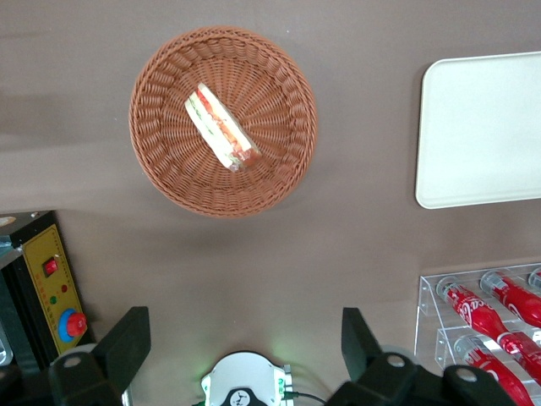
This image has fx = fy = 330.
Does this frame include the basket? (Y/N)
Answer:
Y.
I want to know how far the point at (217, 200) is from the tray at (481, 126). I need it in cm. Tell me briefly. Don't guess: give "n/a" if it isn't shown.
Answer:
Approximately 50.1 centimetres.
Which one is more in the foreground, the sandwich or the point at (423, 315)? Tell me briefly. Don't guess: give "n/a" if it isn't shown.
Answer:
That's the sandwich.
